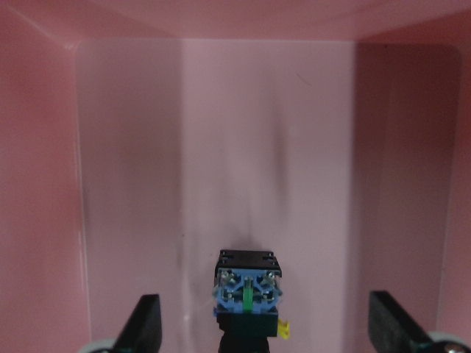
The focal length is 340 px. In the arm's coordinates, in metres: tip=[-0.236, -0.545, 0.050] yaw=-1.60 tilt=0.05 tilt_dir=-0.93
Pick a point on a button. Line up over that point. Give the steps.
Button: pixel (247, 294)
Where the gripper would land: (258, 285)
Gap right in the picture ~ -0.006 m
Gap up in the picture ~ -0.004 m
Picture right, in the arm's axes = (cos(yaw), sin(yaw)) = (cos(-1.60), sin(-1.60)) = (-0.029, -1.000)
Picture up, in the arm's axes = (-sin(yaw), cos(yaw)) = (1.000, -0.029)
Move = gap right * picture right + gap up * picture up = -0.006 * (-0.029, -1.000) + (-0.004) * (1.000, -0.029) = (-0.004, 0.006) m
Target = tip + move = (-0.236, -0.545) + (-0.004, 0.006) = (-0.240, -0.539) m
Distance to move = sqrt((-0.004)**2 + 0.006**2) = 0.007 m
Lined up already (within 0.02 m)? 0.007 < 0.02, so yes
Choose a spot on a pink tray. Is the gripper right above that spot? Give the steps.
Pink tray: pixel (44, 184)
Where the gripper would land: (258, 285)
Gap right in the picture ~ -0.104 m
Gap up in the picture ~ 0.057 m
Picture right, in the arm's axes = (cos(yaw), sin(yaw)) = (cos(-1.60), sin(-1.60)) = (-0.029, -1.000)
Picture up, in the arm's axes = (-sin(yaw), cos(yaw)) = (1.000, -0.029)
Move = gap right * picture right + gap up * picture up = -0.104 * (-0.029, -1.000) + 0.057 * (1.000, -0.029) = (0.060, 0.102) m
Target = tip + move = (-0.236, -0.545) + (0.060, 0.102) = (-0.176, -0.443) m
Distance to move = sqrt(0.060**2 + 0.102**2) = 0.118 m
Lined up (within 0.02 m)? 0.118 >= 0.02, so no
